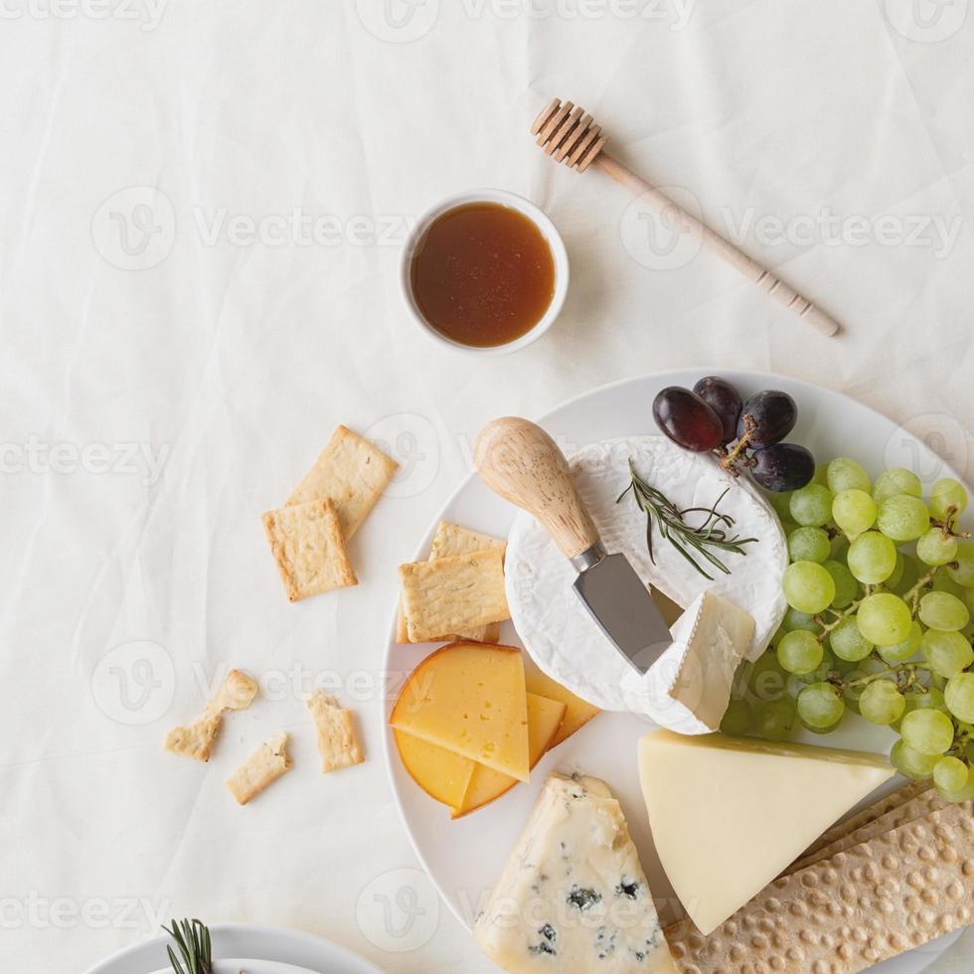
What's the actual width across the round brie cheese near [668, 571]? Round it.
Answer: 0.12 m
In this image, is the white ceramic bowl near [545, 233] narrower than 0.09 m? Write 1 for yes and 0 for no.
Answer: 1
length the bunch of red grapes near [736, 429] please
Round it.
Answer: 0.07 m
The length of the wooden honey dipper near [587, 149] is what? Round it.
Answer: 0.17 m
Not the pixel distance, the real one: how far is the wooden honey dipper near [587, 149] from the triangular hard cheese wedge near [742, 810]? Round it.
Answer: 0.30 m
